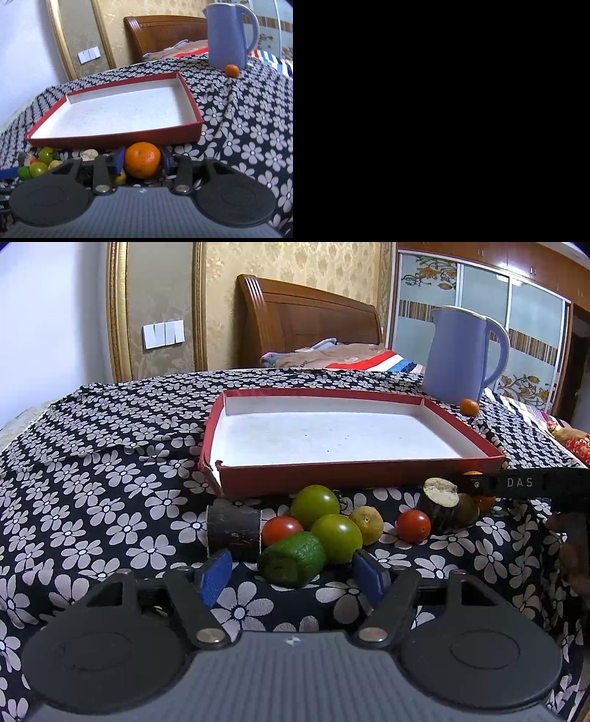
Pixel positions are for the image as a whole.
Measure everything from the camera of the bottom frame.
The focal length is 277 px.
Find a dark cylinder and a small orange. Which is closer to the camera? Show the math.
Dark cylinder: pixel (233, 532), depth ≈ 16.1 cm
Small orange: pixel (469, 407), depth ≈ 46.3 cm
Depths: 16.1 < 46.3
Answer: dark cylinder
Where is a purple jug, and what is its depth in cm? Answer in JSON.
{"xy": [463, 360], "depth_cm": 48.7}
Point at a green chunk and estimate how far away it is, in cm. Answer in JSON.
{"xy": [291, 563], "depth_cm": 14.3}
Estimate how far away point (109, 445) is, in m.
0.293
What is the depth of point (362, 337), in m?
2.016
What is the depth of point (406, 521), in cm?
19.0
